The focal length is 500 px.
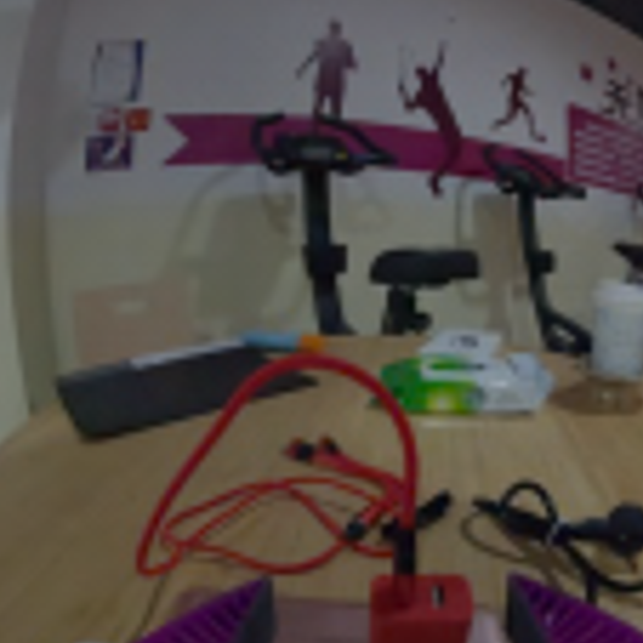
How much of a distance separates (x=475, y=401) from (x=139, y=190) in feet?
5.919

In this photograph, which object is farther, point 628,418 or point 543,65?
point 543,65

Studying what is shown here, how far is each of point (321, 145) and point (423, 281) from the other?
79.3 centimetres

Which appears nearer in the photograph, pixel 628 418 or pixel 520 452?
pixel 520 452

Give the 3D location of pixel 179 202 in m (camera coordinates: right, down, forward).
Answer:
(-0.603, -0.512, 1.997)

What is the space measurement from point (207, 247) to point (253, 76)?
793mm

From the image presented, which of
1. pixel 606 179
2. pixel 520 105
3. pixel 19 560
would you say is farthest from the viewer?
pixel 606 179

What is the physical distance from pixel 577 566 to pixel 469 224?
2.421m

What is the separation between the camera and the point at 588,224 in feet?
9.184

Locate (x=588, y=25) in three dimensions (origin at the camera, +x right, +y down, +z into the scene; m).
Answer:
(1.705, -2.158, 2.608)

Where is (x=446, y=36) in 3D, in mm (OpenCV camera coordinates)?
(597, -1560, 2295)

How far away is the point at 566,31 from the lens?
8.377 feet

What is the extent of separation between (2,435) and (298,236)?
1.458 metres

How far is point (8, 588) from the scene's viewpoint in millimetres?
242

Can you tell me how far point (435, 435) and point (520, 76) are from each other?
273.9 cm

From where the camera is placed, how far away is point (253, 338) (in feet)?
2.771

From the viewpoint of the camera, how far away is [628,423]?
1.604ft

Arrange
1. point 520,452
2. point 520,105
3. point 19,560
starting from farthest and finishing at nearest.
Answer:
point 520,105, point 520,452, point 19,560

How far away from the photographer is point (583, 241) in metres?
2.798

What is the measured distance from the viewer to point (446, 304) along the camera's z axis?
2.508m

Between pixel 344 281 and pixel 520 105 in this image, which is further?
pixel 520 105

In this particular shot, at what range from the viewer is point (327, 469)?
1.370 ft

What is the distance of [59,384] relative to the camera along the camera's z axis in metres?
0.634
